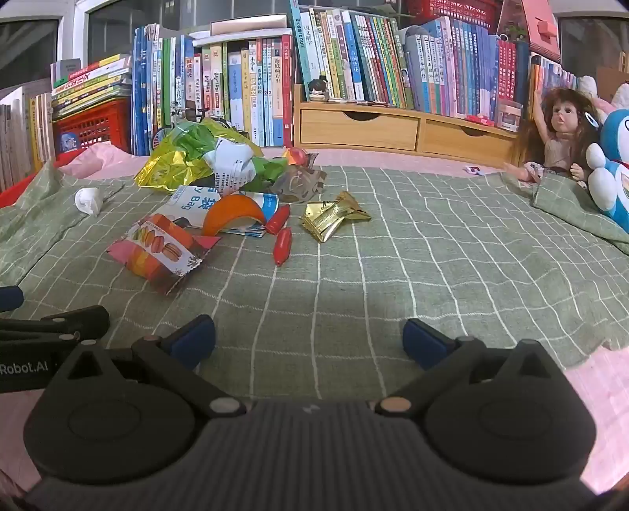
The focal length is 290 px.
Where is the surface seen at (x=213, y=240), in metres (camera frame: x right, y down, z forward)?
(-0.068, -0.007, 0.195)

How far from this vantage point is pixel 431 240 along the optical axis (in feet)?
0.765

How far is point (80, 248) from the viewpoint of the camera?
0.687 ft

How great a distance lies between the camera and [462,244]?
8.98 inches

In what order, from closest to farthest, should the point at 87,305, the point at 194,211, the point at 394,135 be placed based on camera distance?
1. the point at 87,305
2. the point at 194,211
3. the point at 394,135

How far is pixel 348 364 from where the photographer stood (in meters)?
0.132

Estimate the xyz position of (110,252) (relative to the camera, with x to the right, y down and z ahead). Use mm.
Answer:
(-155, 1, 187)

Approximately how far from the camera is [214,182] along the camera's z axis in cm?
28.4

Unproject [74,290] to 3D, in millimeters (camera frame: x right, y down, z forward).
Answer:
(-176, 29, 163)

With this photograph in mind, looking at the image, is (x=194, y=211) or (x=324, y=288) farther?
(x=194, y=211)

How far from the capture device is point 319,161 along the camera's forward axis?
440 millimetres

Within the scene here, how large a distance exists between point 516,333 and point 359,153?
0.418m

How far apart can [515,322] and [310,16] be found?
617mm

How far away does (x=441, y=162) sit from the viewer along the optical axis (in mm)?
488

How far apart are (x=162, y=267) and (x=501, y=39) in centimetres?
74.8

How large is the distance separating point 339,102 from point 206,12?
54.5 centimetres

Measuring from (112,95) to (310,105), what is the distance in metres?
0.410

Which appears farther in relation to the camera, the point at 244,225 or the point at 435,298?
the point at 244,225

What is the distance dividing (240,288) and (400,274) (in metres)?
0.105

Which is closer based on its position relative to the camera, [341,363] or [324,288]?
[341,363]

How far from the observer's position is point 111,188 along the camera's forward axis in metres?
0.346

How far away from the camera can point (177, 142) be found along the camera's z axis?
0.233m

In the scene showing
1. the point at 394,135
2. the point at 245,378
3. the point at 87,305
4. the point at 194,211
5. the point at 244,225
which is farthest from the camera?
the point at 394,135
